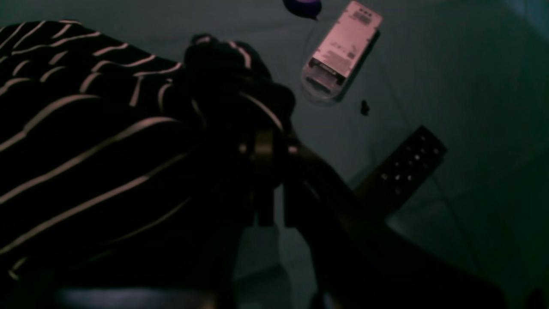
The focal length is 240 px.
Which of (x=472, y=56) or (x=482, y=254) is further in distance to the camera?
(x=472, y=56)

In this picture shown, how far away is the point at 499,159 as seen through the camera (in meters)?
0.283

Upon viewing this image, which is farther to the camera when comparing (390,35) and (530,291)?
(390,35)

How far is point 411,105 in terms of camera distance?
0.286 m

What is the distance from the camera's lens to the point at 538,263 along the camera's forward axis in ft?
0.798

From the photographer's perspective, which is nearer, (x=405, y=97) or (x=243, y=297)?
(x=243, y=297)

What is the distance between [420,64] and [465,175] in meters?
0.155

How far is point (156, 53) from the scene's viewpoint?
0.821 feet

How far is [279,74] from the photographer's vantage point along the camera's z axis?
0.267 meters

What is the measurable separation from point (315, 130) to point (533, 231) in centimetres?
26.9

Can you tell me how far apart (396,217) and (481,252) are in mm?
98

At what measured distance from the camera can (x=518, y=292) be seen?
0.228 metres

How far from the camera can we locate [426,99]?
294 millimetres

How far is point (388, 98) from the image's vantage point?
283 millimetres

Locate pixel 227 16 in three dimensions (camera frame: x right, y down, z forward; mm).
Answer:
(-58, -168, 284)

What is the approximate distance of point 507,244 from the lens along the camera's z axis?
0.244 m

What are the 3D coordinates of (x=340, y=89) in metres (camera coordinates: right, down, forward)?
(0.073, -0.073, 0.262)

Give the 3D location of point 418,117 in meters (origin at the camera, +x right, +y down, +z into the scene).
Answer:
(0.172, -0.045, 0.282)

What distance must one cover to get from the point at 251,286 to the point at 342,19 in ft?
1.010

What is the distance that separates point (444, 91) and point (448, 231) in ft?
0.590

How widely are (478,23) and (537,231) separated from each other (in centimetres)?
31.8
